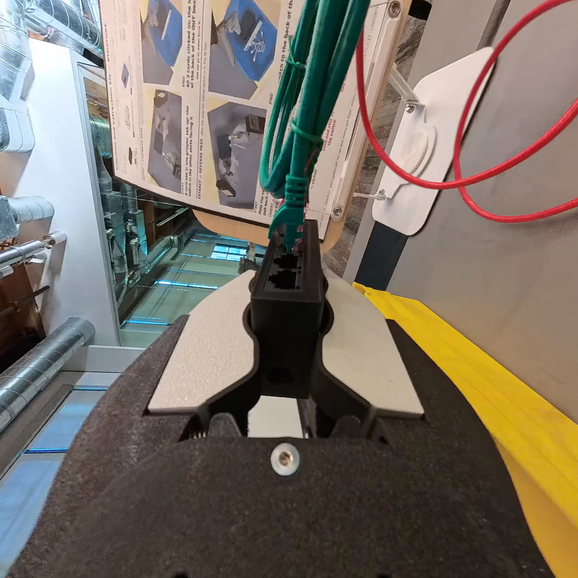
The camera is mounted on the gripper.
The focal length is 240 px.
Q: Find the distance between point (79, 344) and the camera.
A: 270.8 centimetres
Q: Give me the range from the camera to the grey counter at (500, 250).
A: 24.8 centimetres
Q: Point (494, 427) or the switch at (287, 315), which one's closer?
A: the switch at (287, 315)
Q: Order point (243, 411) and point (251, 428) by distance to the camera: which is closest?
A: point (243, 411)
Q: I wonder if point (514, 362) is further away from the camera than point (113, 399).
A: yep
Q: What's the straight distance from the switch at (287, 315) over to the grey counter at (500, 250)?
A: 27.7 centimetres
